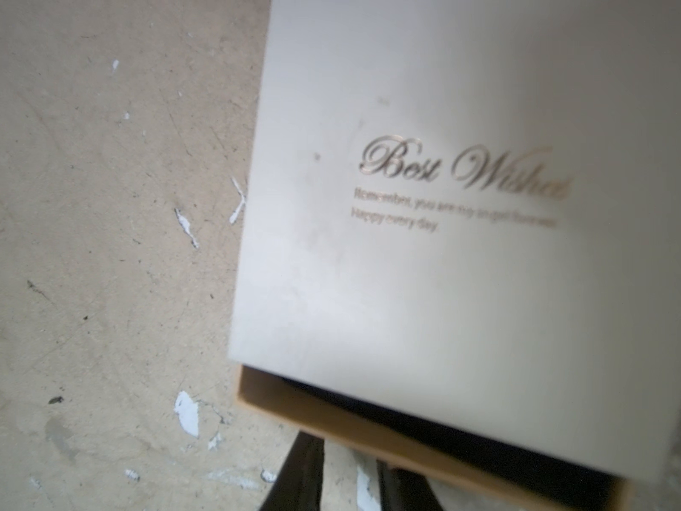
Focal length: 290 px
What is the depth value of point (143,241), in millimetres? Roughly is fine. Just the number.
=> 120
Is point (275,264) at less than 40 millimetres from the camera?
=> No
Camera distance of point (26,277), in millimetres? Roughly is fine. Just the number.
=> 138
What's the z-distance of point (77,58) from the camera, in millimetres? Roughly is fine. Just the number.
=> 123
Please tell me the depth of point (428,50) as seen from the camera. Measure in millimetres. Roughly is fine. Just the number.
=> 58
